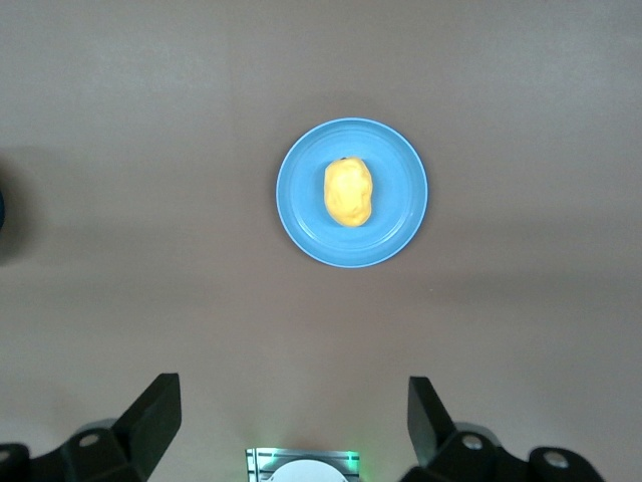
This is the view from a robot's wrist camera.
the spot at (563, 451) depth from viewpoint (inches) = 3.9
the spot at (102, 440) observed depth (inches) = 4.2
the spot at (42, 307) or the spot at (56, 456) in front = spot at (56, 456)
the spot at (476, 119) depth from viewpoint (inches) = 19.7
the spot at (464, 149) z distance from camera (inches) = 20.1
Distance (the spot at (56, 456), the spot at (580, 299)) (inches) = 25.0
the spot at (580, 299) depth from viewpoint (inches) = 22.0
